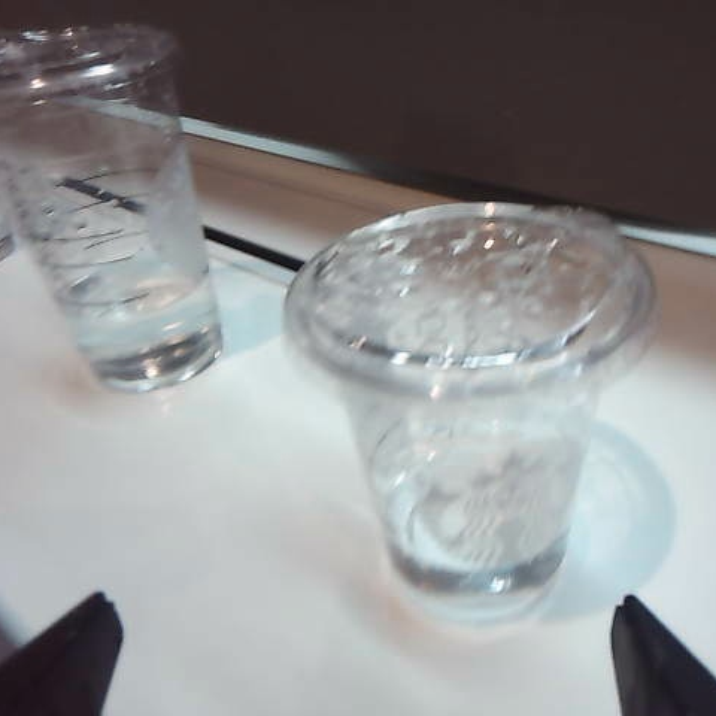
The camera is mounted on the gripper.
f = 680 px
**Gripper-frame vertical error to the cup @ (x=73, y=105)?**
0.030 metres up

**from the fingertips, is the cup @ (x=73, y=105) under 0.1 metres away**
No

